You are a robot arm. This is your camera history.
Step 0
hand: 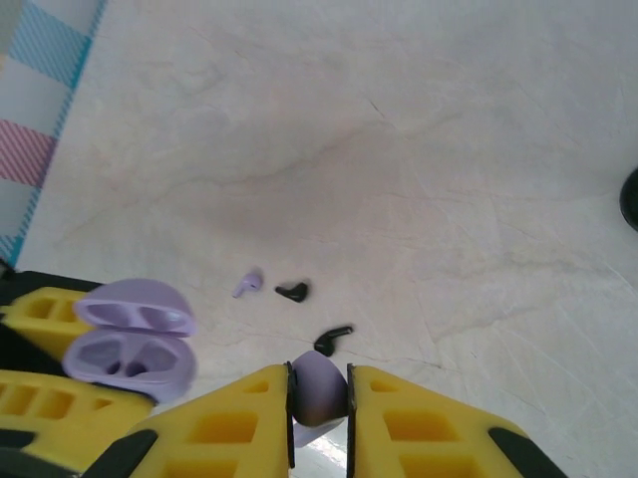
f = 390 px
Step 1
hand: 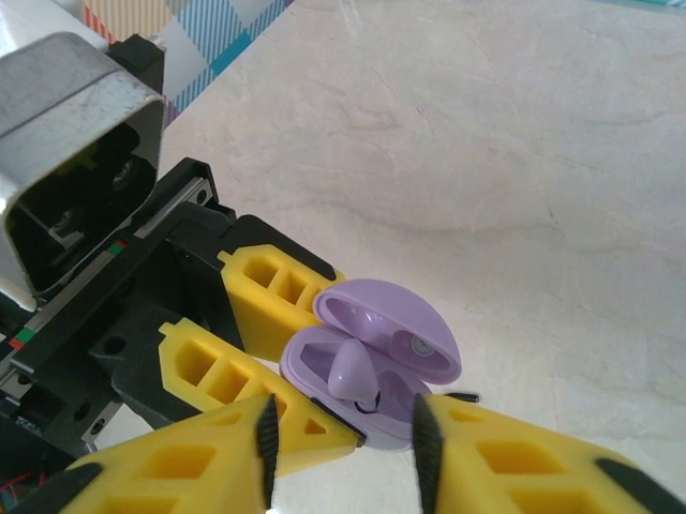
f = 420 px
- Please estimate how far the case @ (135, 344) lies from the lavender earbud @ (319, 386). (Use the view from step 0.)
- 4.0 inches.
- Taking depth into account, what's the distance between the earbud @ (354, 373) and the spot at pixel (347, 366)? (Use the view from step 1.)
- 0.1 inches.
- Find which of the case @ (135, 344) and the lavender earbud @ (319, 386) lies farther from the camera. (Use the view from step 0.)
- The case.
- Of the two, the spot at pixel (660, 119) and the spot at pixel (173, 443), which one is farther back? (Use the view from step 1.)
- The spot at pixel (660, 119).
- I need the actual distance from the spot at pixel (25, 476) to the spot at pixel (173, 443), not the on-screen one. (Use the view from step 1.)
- 18.2 inches.
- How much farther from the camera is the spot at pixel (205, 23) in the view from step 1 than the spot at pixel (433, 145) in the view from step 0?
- 14.4 inches.
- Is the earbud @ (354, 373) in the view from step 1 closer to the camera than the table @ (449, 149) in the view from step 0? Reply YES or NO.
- YES.
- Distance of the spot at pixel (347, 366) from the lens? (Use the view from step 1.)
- 4.8 inches.
